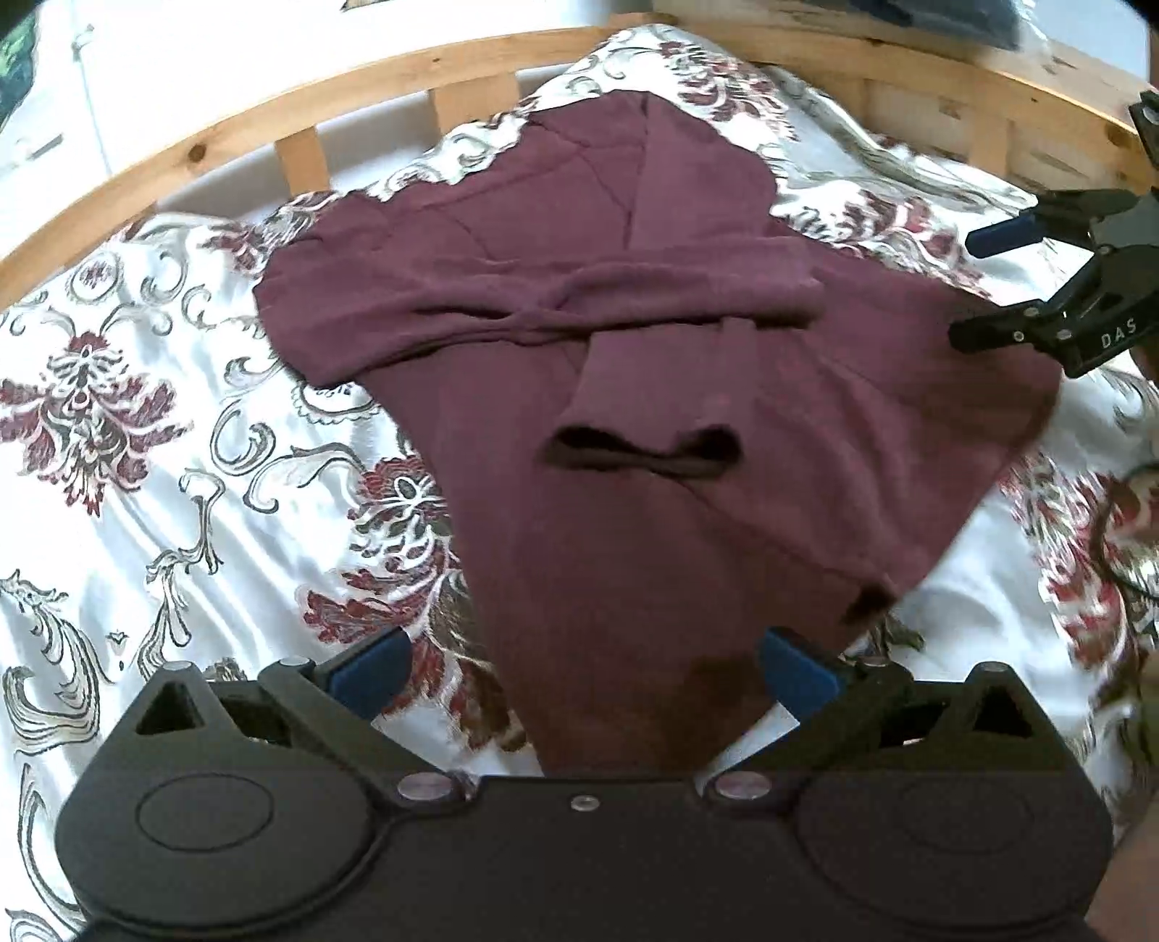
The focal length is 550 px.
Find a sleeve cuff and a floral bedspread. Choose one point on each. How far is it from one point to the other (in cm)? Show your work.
Sleeve cuff: pixel (638, 452), depth ≈ 23.9 cm
Floral bedspread: pixel (131, 464), depth ≈ 26.0 cm
Offset in the image plane ≈ 31.7 cm
Depth offset = 26.0 - 23.9 = 2.1 cm
Straight-line distance = √(offset in the image plane² + depth offset²) = √(31.7² + 2.1²) = 31.8 cm
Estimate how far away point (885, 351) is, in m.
0.282
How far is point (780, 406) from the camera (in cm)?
26.0
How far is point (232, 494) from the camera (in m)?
0.257
